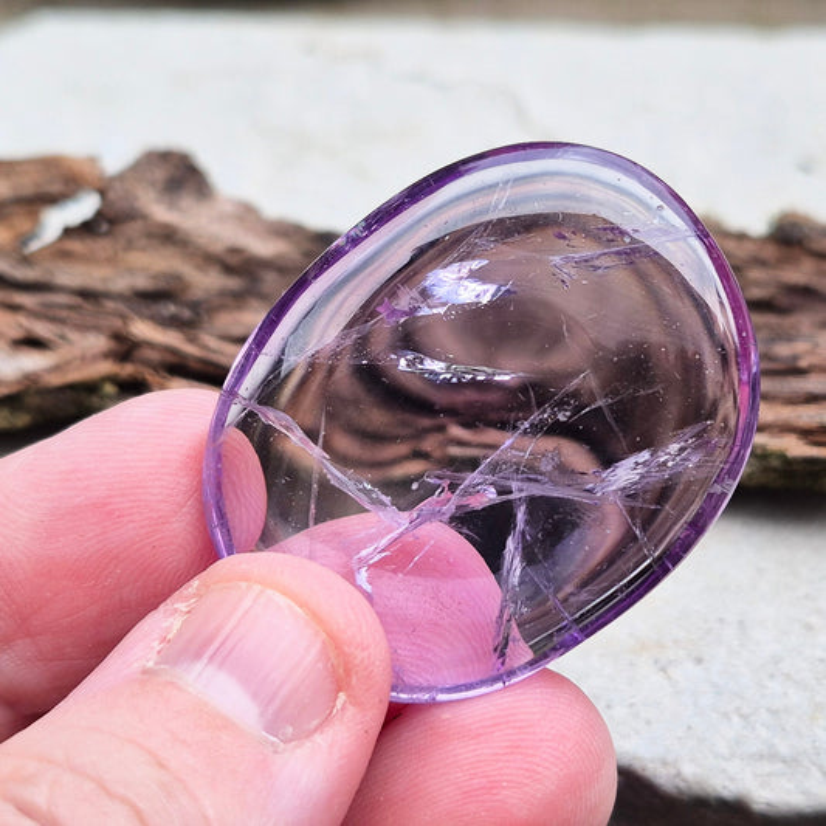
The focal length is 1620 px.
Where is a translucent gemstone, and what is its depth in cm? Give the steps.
Location: (493, 409)
Edge pixels: (223, 554), (702, 228)
Size in pixels = √((702 − 223)² + (554 − 228)²) = 579 px
True size ≈ 4.6 cm
Distance from the camera = focal length × true size / size in pixels = 1620 × 4.6 / 579 = 12.9 cm
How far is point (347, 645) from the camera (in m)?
0.120
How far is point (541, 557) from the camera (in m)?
0.129
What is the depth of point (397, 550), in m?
0.130
